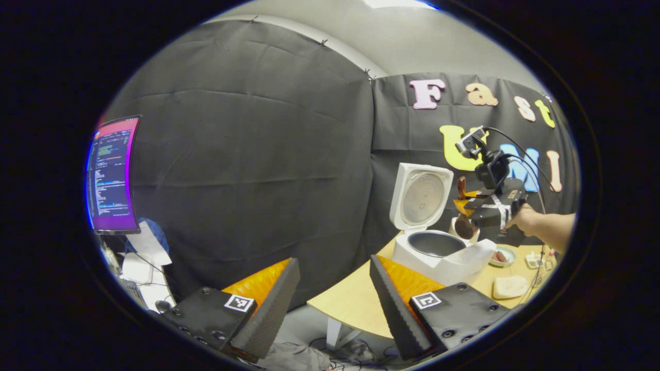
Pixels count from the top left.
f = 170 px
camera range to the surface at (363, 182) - 1.193 m
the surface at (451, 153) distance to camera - 0.838 m
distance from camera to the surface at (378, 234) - 1.178 m
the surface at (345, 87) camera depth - 0.994 m
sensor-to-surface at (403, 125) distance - 1.085 m
